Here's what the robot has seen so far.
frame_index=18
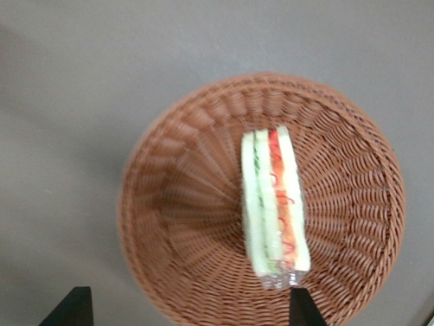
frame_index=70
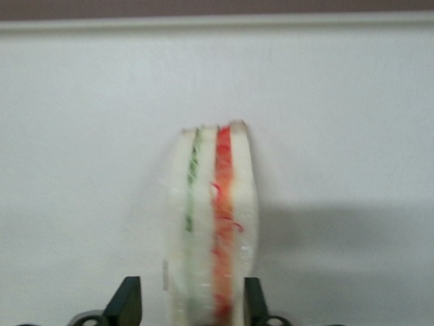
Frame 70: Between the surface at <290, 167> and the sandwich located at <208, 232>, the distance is 3.5 in.
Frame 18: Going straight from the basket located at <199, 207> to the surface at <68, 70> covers 8.2 in.
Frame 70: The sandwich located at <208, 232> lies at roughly 7.3 in from the camera.
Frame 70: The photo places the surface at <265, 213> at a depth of 9.6 in.
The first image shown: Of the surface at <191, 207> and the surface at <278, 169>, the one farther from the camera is the surface at <191, 207>.
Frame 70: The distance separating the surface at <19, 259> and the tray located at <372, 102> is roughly 11.3 in.
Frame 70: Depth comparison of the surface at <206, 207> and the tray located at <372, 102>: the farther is the tray located at <372, 102>.
